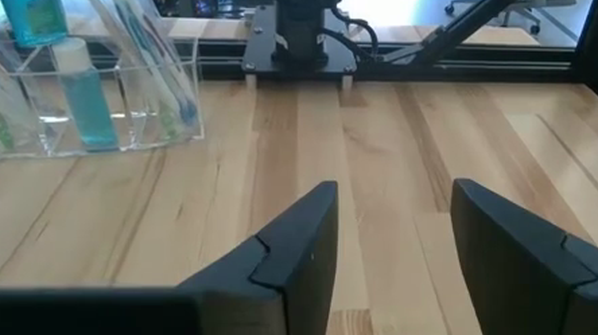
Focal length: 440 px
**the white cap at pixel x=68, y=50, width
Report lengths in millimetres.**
~24 millimeters

